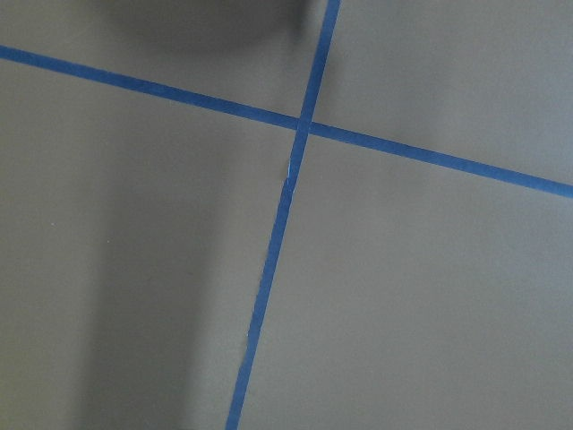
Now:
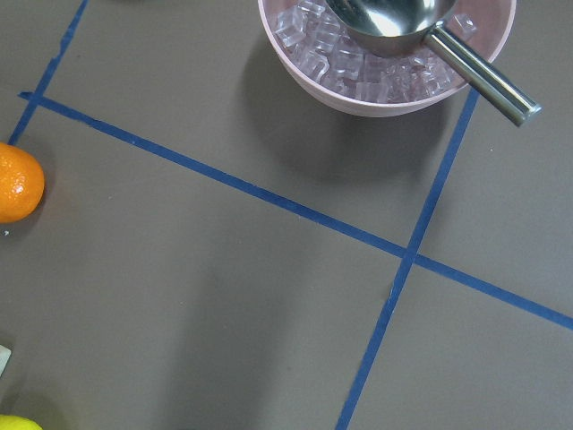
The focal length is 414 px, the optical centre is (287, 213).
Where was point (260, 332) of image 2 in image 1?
[150, 240]
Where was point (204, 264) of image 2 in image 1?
[69, 176]
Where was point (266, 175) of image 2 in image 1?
[120, 57]
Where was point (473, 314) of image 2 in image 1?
[381, 179]
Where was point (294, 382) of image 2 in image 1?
[197, 286]
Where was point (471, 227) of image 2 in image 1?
[368, 82]
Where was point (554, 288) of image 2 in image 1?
[466, 135]
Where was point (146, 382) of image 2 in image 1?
[33, 318]
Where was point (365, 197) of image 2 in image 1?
[243, 65]
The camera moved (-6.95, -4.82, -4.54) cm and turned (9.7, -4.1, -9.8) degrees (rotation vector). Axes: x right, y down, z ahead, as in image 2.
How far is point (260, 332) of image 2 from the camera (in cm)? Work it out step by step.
In image 1: (150, 240)
Lens distortion: small
With the camera's turn undone = (150, 240) rotated by (-9.7, 4.1, 9.8) degrees = (171, 289)
Parallax in x = 171 - 260 = -89 px
Pixels from centre = 171 - 287 = -116 px
Depth = (focal length * move right - pixels from centre * move ahead) / parallax = (414 * (-6.95) - (-116) * (-4.54)) / (-89) = (-2877.3 - 526.64) / (-89) = -3403.94 / (-89) = 38.2 cm
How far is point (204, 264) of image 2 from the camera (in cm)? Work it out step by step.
In image 1: (69, 176)
Lens distortion: small
With the camera's turn undone = (69, 176) rotated by (-9.7, 4.1, 9.8) degrees = (110, 213)
Parallax in x = 110 - 204 = -94 px
Pixels from centre = 110 - 287 = -177 px
Depth = (focal length * move right - pixels from centre * move ahead) / parallax = (414 * (-6.95) - (-177) * (-4.54)) / (-94) = (-2877.3 - 803.58) / (-94) = -3680.88 / (-94) = 39.2 cm
